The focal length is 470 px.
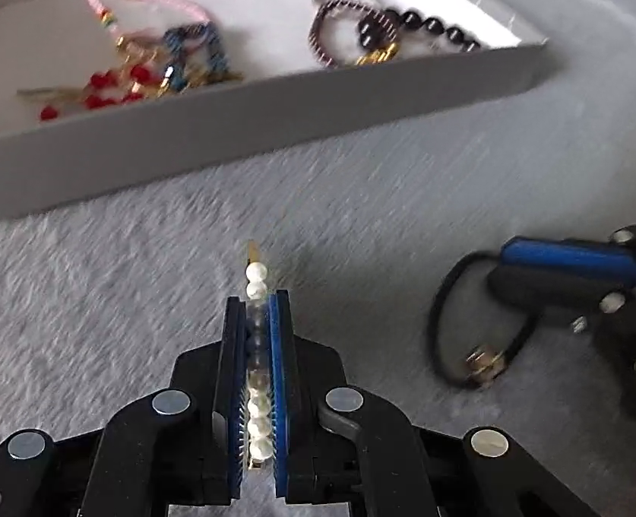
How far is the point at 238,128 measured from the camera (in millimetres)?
154

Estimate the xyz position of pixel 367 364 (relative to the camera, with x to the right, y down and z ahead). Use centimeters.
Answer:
(1.5, 3.1, 13.3)

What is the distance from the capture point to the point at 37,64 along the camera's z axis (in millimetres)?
180

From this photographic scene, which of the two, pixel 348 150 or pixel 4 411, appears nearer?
pixel 4 411

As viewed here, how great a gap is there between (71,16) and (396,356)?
0.24 meters

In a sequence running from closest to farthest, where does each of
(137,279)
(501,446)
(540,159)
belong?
(501,446) → (137,279) → (540,159)

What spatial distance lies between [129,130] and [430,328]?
0.11 metres

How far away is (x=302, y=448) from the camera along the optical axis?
2.99 inches

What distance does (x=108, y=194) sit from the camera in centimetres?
14.7

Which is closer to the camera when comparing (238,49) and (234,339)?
(234,339)

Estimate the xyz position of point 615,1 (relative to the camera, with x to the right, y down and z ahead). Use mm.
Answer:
(449, -345, 503)

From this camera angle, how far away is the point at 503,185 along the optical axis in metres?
0.19

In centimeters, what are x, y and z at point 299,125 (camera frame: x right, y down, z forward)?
(-0.7, -5.0, 17.0)

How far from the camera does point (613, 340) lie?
12.1 cm

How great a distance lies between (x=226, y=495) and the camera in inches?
2.74

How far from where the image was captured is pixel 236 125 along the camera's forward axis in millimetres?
152

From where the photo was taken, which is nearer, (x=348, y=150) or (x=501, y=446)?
(x=501, y=446)

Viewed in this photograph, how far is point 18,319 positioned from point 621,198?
270 mm

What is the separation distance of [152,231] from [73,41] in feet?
0.43

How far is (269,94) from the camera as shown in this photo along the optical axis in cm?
14.7

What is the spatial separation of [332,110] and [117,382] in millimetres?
122

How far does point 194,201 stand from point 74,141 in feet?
0.15

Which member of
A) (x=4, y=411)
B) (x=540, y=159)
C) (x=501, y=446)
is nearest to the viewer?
(x=501, y=446)
